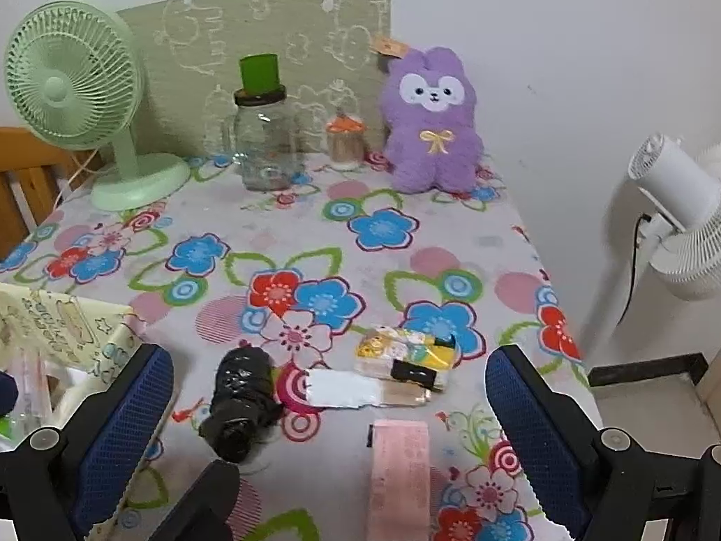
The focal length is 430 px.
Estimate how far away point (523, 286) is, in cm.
40.9
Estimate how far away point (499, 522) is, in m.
0.217
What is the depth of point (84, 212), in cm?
60.5
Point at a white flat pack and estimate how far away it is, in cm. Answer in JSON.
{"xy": [343, 390], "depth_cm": 30.5}
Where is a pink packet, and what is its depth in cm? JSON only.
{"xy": [398, 481], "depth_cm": 24.6}
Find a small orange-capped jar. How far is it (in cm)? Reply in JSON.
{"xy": [346, 146], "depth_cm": 63.1}
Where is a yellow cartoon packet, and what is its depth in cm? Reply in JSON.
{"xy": [405, 355], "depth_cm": 30.5}
